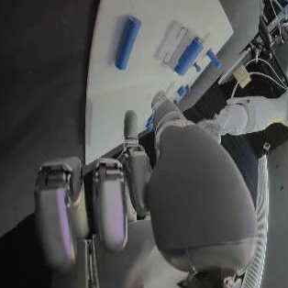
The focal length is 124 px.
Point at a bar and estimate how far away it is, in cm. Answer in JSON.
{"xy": [128, 40], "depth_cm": 10.7}
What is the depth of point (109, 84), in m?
0.161
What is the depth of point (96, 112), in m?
0.186
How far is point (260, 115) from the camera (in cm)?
35.7
